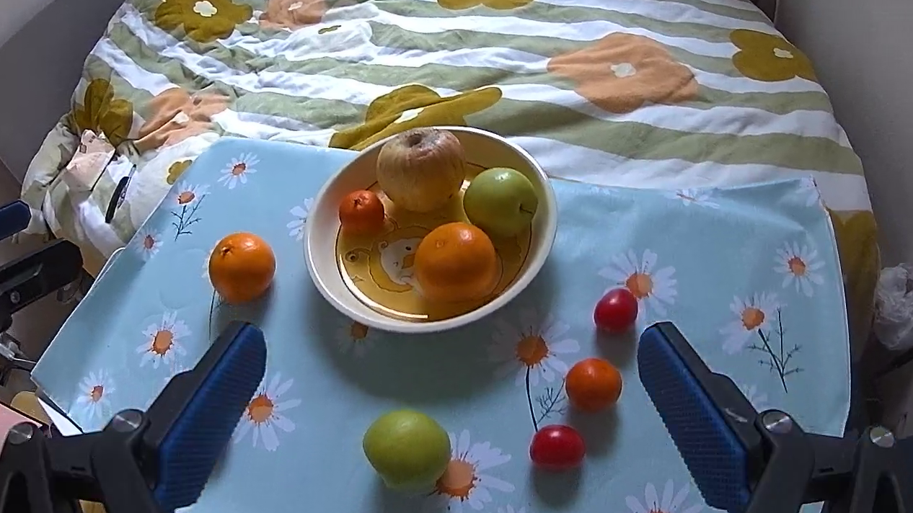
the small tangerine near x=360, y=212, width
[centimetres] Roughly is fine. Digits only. 4
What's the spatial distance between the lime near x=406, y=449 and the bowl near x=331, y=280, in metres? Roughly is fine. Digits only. 0.15
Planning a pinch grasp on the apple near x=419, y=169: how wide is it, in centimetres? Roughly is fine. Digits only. 7
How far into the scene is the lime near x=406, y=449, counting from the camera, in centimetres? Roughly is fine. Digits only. 22
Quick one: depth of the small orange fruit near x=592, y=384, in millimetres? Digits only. 244
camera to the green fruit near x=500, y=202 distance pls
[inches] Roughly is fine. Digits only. 13
